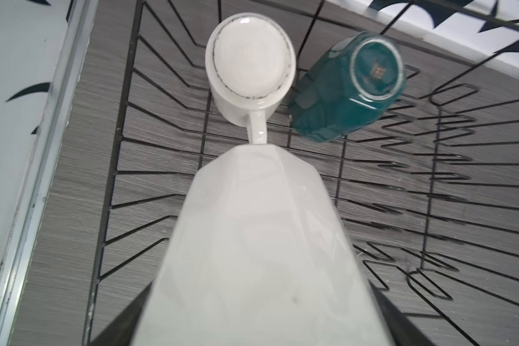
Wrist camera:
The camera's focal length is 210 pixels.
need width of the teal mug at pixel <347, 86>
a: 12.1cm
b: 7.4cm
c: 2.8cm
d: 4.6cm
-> b
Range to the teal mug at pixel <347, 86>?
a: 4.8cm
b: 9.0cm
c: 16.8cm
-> c
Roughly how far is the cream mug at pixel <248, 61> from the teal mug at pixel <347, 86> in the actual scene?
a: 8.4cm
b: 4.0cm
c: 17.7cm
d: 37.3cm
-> a
